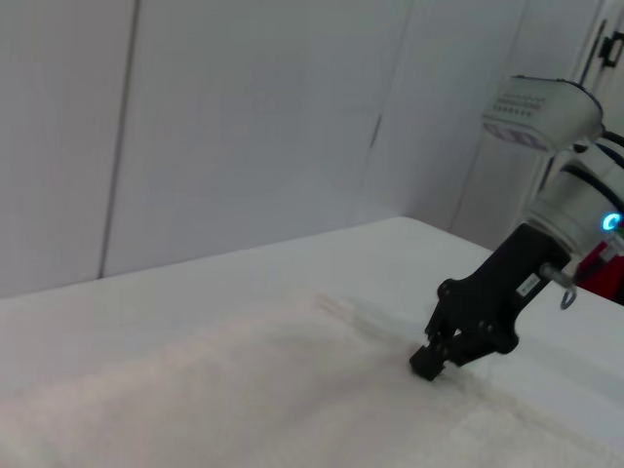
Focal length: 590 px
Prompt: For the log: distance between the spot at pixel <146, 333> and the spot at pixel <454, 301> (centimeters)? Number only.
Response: 23

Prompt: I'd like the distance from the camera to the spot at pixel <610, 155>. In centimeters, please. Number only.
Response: 42

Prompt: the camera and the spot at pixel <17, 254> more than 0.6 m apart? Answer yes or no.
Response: No

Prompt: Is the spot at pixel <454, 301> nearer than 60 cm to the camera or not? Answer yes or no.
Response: Yes

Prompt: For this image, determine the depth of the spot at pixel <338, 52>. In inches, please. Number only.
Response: 24

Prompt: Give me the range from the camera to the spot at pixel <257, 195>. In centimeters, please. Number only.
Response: 61

